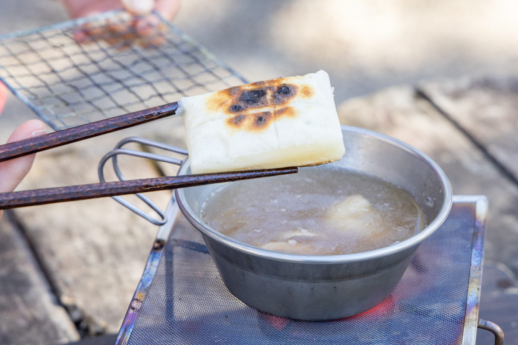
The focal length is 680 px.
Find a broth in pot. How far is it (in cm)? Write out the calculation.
Position in the image: (314, 212)
Endpoints: (202, 210), (423, 213)
Size in the image = √((423 - 202)² + (213 - 210)²) = 221 px
Physical size ≈ 10.3 cm
Depth = focal length × physical size / size in the image = 680 × 10.3 / 221 = 31.7 cm
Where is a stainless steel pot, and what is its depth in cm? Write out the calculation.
Position in the image: (332, 271)
Endpoints: (228, 287), (448, 184)
Size in the image = √((448 - 228)² + (287 - 184)²) = 243 px
Physical size ≈ 10.1 cm
Depth = focal length × physical size / size in the image = 680 × 10.1 / 243 = 28.3 cm
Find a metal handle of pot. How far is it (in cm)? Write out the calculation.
Position in the image: (140, 155)
Endpoints: (134, 136), (149, 221)
Size in the image = √((149 - 134)² + (221 - 136)²) = 86 px
Physical size ≈ 4.1 cm
Depth = focal length × physical size / size in the image = 680 × 4.1 / 86 = 32.4 cm
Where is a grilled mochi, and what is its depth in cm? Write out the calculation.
Position in the image: (263, 126)
Endpoints: (187, 134), (336, 117)
Size in the image = √((336 - 187)² + (134 - 117)²) = 150 px
Physical size ≈ 6.1 cm
Depth = focal length × physical size / size in the image = 680 × 6.1 / 150 = 27.7 cm
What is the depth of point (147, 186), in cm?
26.7
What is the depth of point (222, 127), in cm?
28.0
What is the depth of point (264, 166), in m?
0.276
